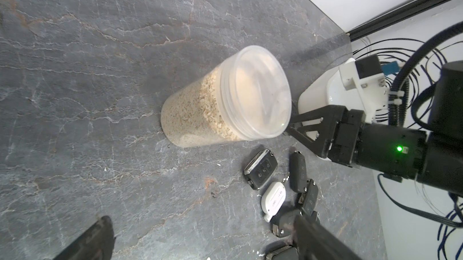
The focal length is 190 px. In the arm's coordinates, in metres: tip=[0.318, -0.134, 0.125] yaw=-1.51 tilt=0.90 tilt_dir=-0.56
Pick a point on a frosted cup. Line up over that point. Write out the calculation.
Frosted cup: at (235, 105)
Going straight down, the gripper lands at: (131, 193)
Gap right in the picture ~ 0.024 m
Gap up in the picture ~ 0.061 m
Picture right, in the arm's axes = (cos(yaw), sin(yaw)) = (cos(-1.51), sin(-1.51)) = (0.061, -0.998)
Picture up, in the arm's axes = (-sin(yaw), cos(yaw)) = (0.998, 0.061)
Move = gap right * picture right + gap up * picture up = 0.024 * (0.061, -0.998) + 0.061 * (0.998, 0.061) = (0.062, -0.020) m
Goal = tip + move = (0.318, -0.134) + (0.062, -0.020) = (0.380, -0.154) m
Distance to move = sqrt(0.062**2 + (-0.020)**2) = 0.065 m
Already lined up (within 0.02 m)? 0.065 >= 0.02, so no
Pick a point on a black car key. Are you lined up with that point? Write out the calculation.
Black car key: at (261, 166)
Going straight down, the gripper lands at: (131, 193)
Gap right in the picture ~ 0.175 m
Gap up in the picture ~ 0.022 m
Picture right, in the arm's axes = (cos(yaw), sin(yaw)) = (cos(-1.51), sin(-1.51)) = (0.061, -0.998)
Picture up, in the arm's axes = (-sin(yaw), cos(yaw)) = (0.998, 0.061)
Move = gap right * picture right + gap up * picture up = 0.175 * (0.061, -0.998) + 0.022 * (0.998, 0.061) = (0.033, -0.173) m
Goal = tip + move = (0.318, -0.134) + (0.033, -0.173) = (0.351, -0.307) m
Distance to move = sqrt(0.033**2 + (-0.173)**2) = 0.176 m
Lined up (within 0.02 m)? 0.176 >= 0.02, so no
